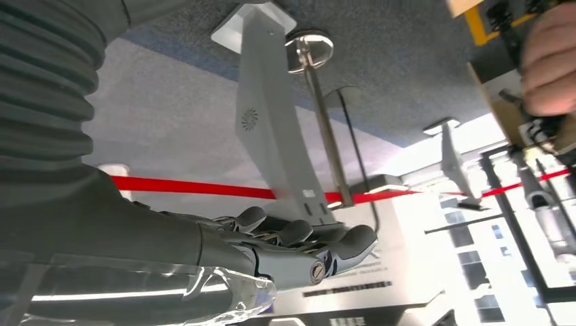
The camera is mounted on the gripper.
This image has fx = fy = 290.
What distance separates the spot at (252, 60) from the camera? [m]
1.230 m
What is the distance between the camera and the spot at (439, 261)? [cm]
540.6 cm
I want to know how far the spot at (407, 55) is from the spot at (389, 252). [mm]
3976 mm
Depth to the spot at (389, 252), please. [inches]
199.3 in
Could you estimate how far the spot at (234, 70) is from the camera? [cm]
170.3 cm
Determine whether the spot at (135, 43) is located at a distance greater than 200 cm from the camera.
nope
